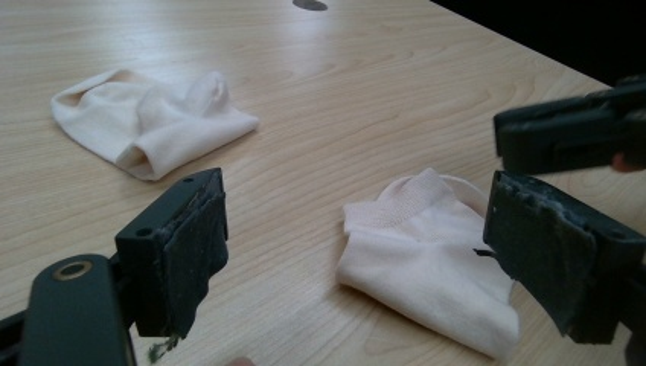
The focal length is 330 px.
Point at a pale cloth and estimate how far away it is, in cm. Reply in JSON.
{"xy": [174, 127], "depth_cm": 18.5}
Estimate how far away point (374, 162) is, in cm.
22.8
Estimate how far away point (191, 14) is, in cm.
36.0
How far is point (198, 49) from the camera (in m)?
0.304
